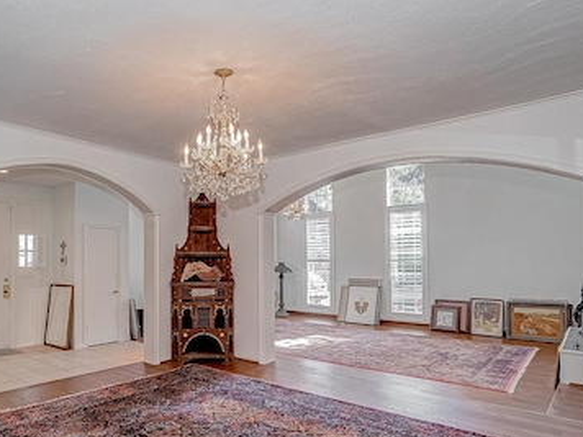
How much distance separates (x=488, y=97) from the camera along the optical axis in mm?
4327

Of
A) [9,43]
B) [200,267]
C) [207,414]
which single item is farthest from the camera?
[200,267]

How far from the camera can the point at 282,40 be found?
9.56 ft

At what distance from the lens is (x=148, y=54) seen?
9.68ft

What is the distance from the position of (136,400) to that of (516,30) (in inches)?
170

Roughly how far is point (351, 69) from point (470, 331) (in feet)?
22.7

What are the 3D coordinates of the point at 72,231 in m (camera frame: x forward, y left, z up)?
(7.07, 3.55, -0.22)

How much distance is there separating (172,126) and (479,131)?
9.80 ft

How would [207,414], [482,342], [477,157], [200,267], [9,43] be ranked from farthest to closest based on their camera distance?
[482,342] → [200,267] → [477,157] → [207,414] → [9,43]

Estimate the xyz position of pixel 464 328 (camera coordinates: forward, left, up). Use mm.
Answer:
(9130, -3024, -1992)

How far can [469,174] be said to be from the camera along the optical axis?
968 cm

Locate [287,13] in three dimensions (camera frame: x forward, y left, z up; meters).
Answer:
(2.61, 0.04, 1.13)

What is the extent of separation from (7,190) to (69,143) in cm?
280

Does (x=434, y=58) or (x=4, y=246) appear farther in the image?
(x=4, y=246)

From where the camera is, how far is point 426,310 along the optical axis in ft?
32.2

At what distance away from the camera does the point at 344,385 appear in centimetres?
539

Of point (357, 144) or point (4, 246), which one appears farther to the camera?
point (4, 246)

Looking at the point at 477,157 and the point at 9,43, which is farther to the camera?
the point at 477,157

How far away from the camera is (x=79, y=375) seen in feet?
17.5

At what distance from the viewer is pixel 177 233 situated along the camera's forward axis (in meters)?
6.51

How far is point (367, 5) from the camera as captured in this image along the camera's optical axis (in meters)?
2.60

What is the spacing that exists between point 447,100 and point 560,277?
583 centimetres

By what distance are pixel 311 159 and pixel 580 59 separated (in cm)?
296
